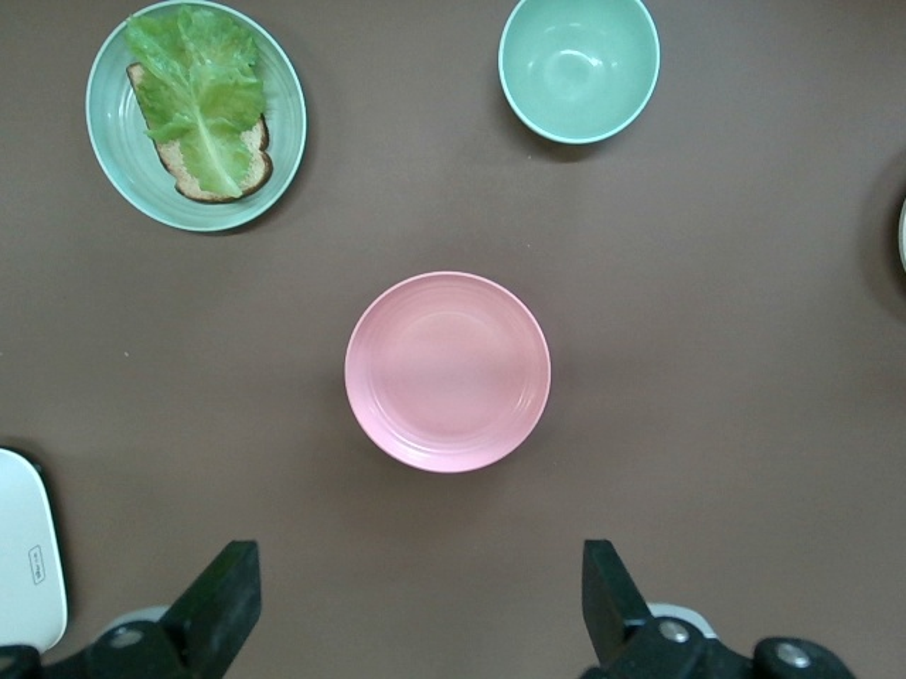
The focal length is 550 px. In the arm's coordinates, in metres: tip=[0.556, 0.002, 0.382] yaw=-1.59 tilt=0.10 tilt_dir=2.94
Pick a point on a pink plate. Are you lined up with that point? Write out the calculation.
Pink plate: pixel (448, 361)
Going straight down, the gripper lands at: (454, 335)
Gap right in the image ≈ -0.007 m
Gap up in the image ≈ -0.026 m
Image right, in the arm's axes = (cos(yaw), sin(yaw)) = (cos(-1.59), sin(-1.59)) = (-0.019, -1.000)
Image up, in the arm's axes = (-sin(yaw), cos(yaw)) = (1.000, -0.019)
Move = gap right * image right + gap up * image up = -0.007 * (-0.019, -1.000) + (-0.026) * (1.000, -0.019) = (-0.026, 0.007) m
Goal = tip + move = (0.556, 0.002) + (-0.026, 0.007) = (0.530, 0.009) m
Distance to move = sqrt((-0.026)^2 + 0.007^2) = 0.027 m
Lined up (within 0.02 m)? 0.027 >= 0.02, so no
